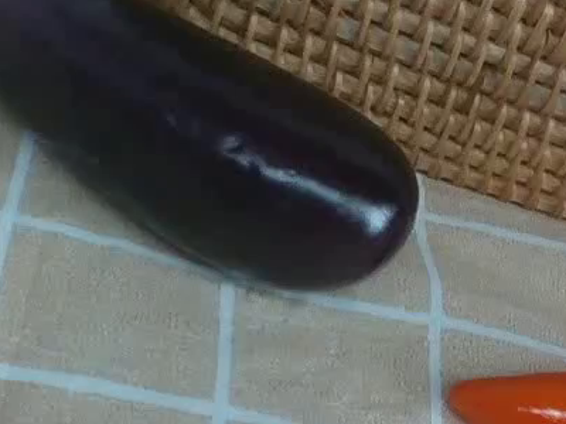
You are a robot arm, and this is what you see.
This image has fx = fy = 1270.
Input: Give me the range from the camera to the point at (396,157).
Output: 27 cm
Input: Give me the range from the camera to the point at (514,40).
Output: 28 cm
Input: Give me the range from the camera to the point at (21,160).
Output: 29 cm
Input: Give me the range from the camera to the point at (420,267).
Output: 31 cm
